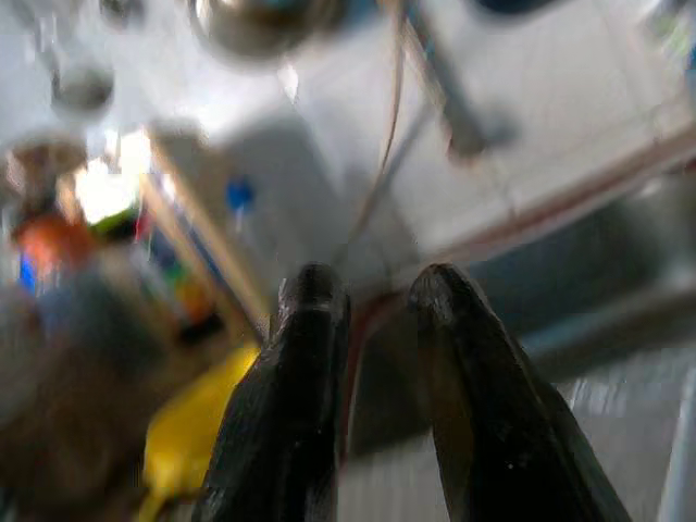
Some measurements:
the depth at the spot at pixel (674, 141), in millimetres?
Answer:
Around 501 millimetres.
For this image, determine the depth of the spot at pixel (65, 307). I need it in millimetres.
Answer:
Close to 411 millimetres.
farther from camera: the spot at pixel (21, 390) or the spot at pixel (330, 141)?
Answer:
The spot at pixel (330, 141), I'd say.
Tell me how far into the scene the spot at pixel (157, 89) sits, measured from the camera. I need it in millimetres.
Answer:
It's roughly 592 millimetres from the lens.
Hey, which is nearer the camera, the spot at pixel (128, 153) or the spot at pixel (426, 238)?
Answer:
The spot at pixel (128, 153), by the look of it.
